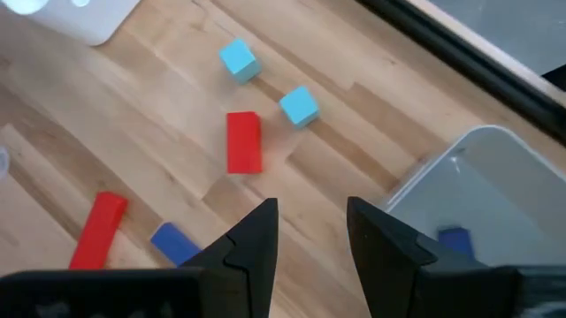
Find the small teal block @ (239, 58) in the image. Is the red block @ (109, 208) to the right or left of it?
left

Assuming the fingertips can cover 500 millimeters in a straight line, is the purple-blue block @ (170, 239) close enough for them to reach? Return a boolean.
true

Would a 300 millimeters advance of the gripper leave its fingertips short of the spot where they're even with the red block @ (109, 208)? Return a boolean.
false

